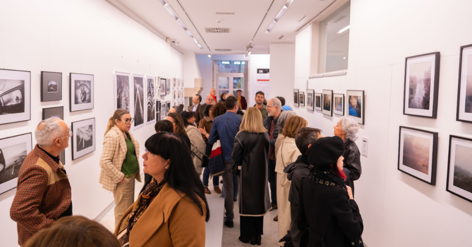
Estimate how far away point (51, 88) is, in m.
3.752
